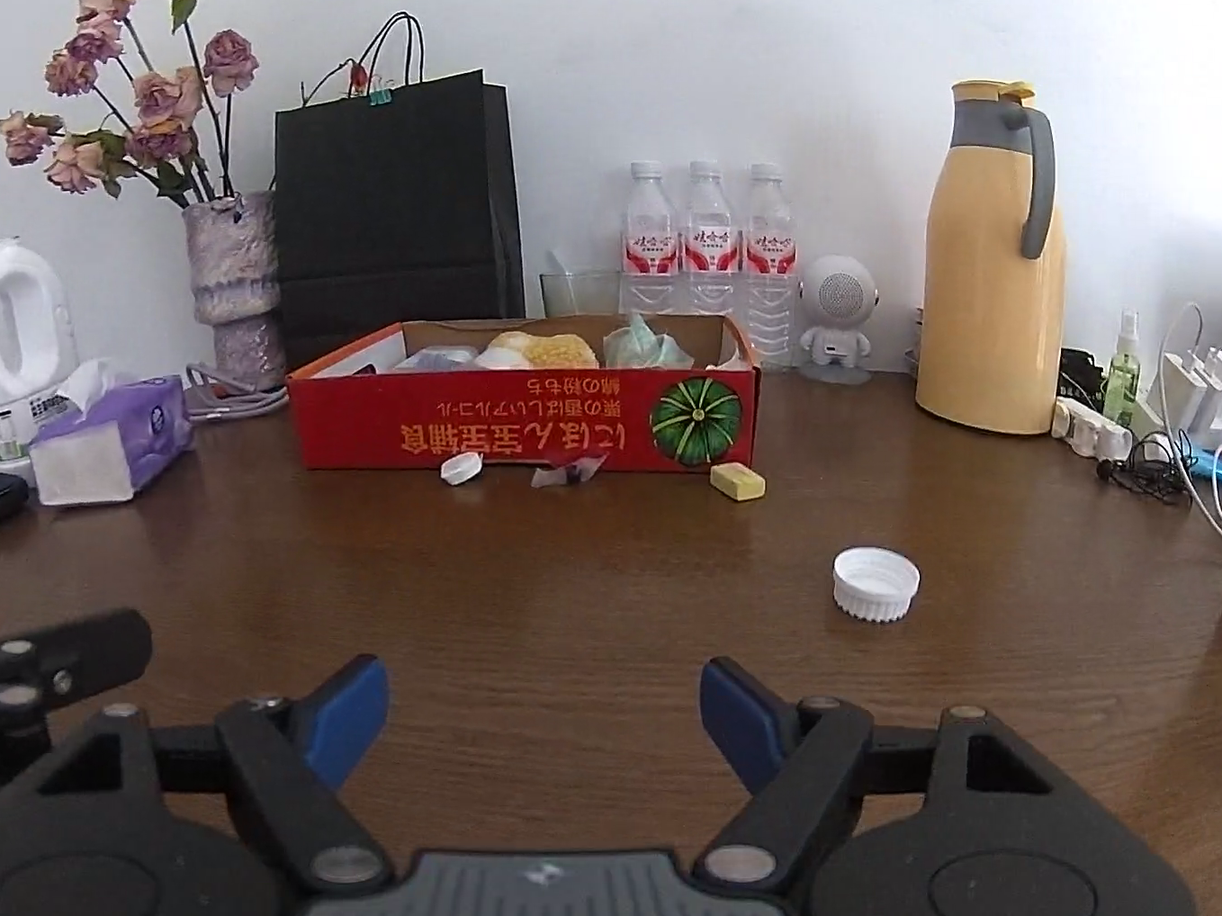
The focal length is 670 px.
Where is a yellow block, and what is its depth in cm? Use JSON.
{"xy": [739, 482], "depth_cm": 38.6}
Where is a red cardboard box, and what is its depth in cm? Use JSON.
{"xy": [527, 424], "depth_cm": 43.5}
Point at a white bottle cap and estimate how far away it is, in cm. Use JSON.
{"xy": [876, 583], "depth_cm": 27.0}
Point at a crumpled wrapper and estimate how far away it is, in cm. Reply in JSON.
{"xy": [568, 475], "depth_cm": 42.4}
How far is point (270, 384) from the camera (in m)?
0.74
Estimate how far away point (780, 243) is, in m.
0.61
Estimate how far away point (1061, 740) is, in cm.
18.5
